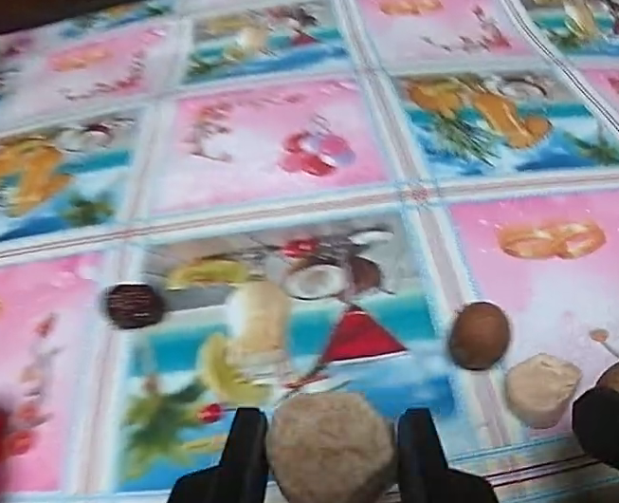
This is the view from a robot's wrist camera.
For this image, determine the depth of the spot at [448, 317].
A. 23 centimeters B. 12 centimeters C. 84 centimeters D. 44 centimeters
A. 23 centimeters
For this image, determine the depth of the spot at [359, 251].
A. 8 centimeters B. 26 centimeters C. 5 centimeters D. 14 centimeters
B. 26 centimeters
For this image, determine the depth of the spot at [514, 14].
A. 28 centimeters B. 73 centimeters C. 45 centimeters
C. 45 centimeters
